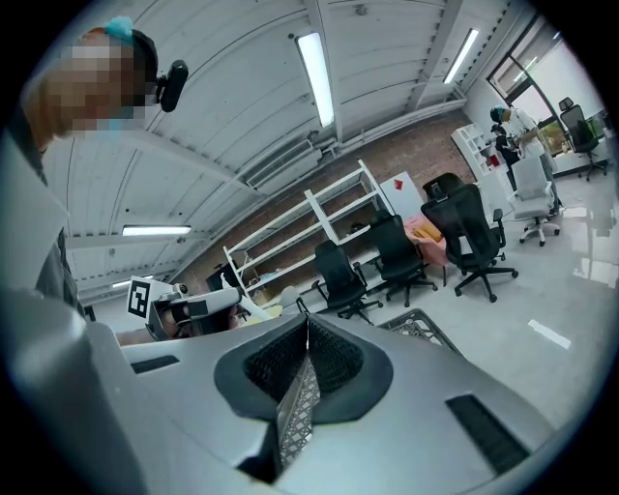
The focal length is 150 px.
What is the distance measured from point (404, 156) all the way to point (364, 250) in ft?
7.068

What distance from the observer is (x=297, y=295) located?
2.070 metres

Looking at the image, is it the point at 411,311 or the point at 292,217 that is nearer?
the point at 411,311

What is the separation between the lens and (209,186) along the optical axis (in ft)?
6.985

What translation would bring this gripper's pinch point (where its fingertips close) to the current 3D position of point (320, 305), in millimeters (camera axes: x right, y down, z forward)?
(185, 1022, 2334)

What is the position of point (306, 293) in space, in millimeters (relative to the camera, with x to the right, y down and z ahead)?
(-92, 1050, 3044)

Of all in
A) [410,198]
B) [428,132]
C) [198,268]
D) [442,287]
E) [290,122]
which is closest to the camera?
[442,287]

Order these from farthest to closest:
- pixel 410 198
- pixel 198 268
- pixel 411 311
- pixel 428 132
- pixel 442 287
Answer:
1. pixel 198 268
2. pixel 428 132
3. pixel 410 198
4. pixel 442 287
5. pixel 411 311

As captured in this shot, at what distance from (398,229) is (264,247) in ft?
8.660

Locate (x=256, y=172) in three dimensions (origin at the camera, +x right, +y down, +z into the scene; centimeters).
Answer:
(-91.0, -122.3, 226.2)

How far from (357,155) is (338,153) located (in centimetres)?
44.3

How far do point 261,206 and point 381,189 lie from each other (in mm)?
2430

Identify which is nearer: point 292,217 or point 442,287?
point 442,287

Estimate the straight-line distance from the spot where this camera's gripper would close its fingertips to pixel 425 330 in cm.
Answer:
61.9

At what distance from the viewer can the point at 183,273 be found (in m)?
3.984

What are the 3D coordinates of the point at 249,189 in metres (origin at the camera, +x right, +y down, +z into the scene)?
(-1.166, -1.057, 2.571)

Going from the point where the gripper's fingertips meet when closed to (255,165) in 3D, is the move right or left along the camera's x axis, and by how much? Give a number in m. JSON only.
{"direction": "left", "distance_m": 0.938}

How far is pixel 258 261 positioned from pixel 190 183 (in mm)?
1849

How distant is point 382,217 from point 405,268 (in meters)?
0.806

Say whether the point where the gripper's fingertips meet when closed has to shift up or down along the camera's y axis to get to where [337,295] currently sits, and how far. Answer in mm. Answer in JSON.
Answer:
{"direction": "down", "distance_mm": 602}

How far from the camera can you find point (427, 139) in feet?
7.400

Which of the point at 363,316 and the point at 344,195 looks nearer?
the point at 363,316

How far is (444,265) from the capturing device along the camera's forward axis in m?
1.347

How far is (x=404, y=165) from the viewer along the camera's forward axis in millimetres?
2447

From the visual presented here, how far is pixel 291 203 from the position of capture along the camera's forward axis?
9.803 feet

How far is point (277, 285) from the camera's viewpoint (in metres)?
3.103

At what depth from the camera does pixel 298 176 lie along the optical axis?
2.773m
